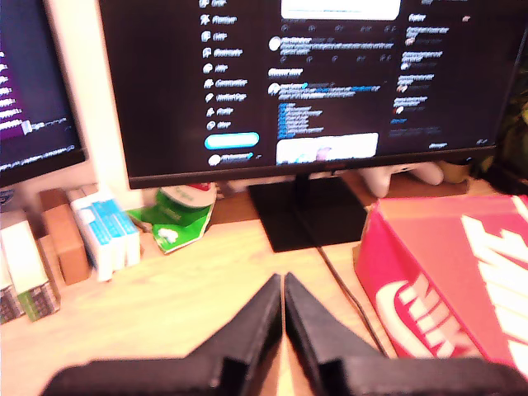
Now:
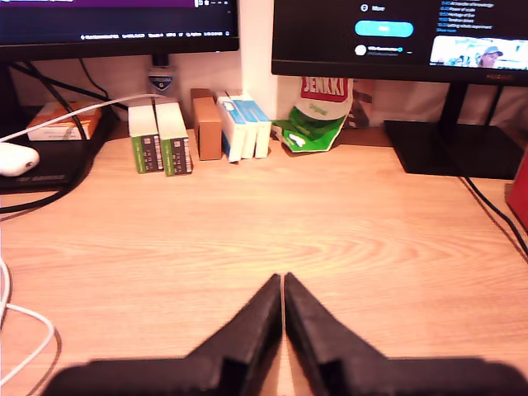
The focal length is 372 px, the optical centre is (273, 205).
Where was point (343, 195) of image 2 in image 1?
[223, 300]
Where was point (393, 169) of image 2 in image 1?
[263, 250]
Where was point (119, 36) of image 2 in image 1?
out of view
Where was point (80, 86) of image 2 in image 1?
out of view
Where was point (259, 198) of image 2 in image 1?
[141, 328]
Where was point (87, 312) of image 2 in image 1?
out of view
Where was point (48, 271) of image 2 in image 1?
out of view
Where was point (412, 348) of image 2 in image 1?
out of view
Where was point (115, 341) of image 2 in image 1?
out of view
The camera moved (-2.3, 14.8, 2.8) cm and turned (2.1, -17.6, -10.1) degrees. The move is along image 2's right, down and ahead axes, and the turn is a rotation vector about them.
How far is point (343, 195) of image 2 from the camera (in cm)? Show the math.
In image 1: (223, 300)
Lens distortion: small
Without the rotation = (223, 300) rotated by (-2.1, 17.6, 10.1) degrees = (320, 314)
Shift in y = 314 − 195 = 119 px
Pixels from centre = 314 − 205 = 109 px
Depth = (focal length × move down − pixels from centre × move ahead) ÷ shift = (372 × 14.8 − 109 × 2.8) ÷ 119 = (5505.6 − 305.2) ÷ 119 = 5200.4 ÷ 119 = 43.7 cm
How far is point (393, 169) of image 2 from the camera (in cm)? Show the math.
In image 1: (263, 250)
Lens distortion: small
Without the rotation = (263, 250) rotated by (-2.1, 17.6, 10.1) degrees = (370, 274)
Shift in y = 274 − 169 = 105 px
Pixels from centre = 274 − 205 = 69 px
Depth = (focal length × move down − pixels from centre × move ahead) ÷ shift = (372 × 14.8 − 69 × 2.8) ÷ 105 = (5505.6 − 193.2) ÷ 105 = 5312.4 ÷ 105 = 50.6 cm
